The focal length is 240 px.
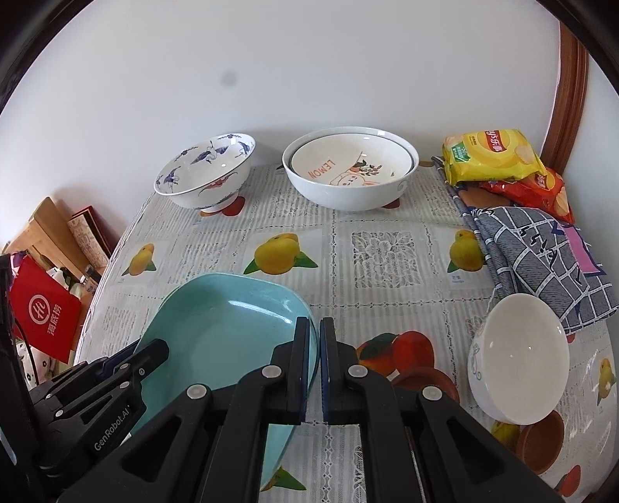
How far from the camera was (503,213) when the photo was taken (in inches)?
9.62

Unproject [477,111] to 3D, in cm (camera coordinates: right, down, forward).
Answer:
(33.3, -28.8, 33.1)

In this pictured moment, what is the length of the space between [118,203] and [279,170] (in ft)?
1.64

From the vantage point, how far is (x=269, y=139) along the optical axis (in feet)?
1.39

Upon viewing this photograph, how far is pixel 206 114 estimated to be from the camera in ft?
1.24

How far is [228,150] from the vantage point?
15.98 inches

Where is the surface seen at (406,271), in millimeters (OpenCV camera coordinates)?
(113, 22, 263)

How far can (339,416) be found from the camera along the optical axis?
0.197 ft

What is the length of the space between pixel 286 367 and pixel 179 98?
1.632 ft

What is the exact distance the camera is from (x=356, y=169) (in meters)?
0.38

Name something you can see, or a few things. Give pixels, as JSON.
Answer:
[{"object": "small white bowl", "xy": [519, 353]}, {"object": "red bag", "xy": [45, 314]}, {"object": "checked cloth", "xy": [543, 255]}]

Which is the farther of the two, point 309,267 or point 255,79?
point 255,79

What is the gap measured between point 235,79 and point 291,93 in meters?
0.10

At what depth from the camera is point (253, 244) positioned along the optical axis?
311 mm

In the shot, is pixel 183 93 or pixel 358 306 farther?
pixel 183 93

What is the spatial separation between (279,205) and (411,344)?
0.27 meters

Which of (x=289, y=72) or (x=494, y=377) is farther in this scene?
(x=289, y=72)

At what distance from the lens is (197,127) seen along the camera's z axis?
0.40 m
